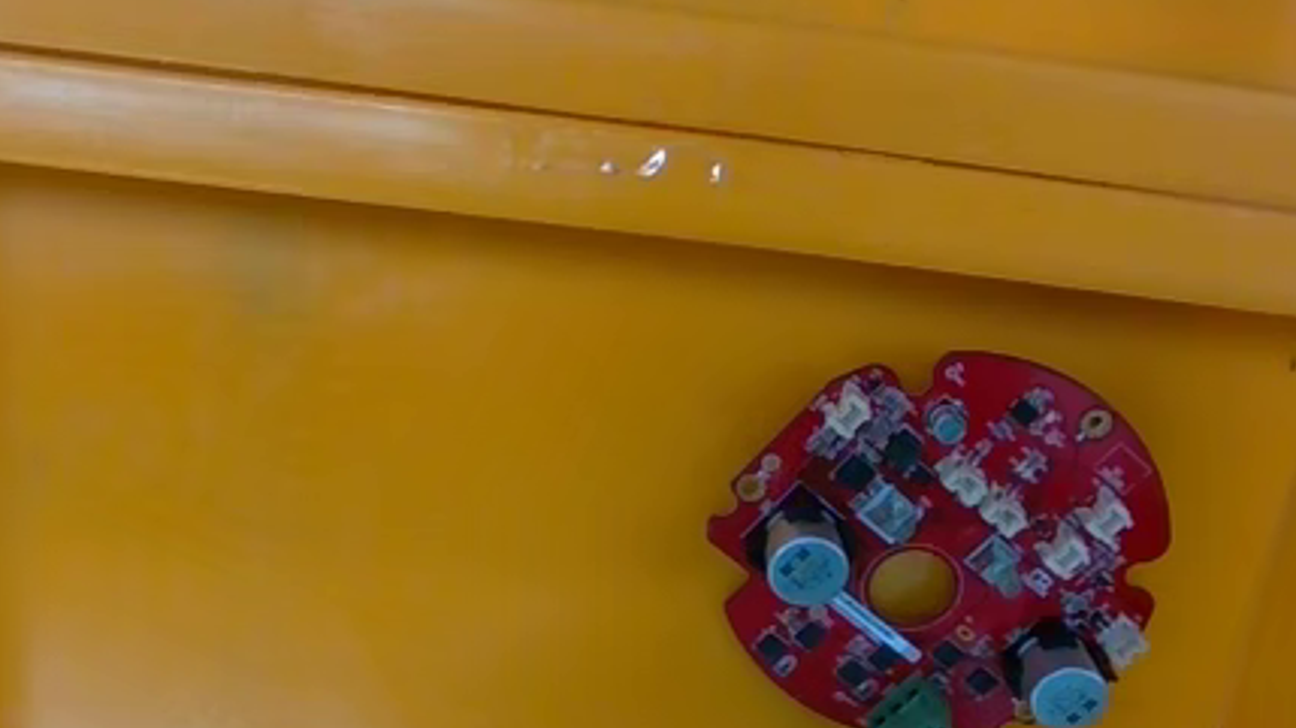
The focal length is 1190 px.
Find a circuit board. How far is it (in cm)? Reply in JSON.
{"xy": [1034, 502], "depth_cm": 24.1}
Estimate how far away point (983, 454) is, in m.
0.237
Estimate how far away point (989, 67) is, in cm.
16.6
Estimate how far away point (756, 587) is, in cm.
25.6
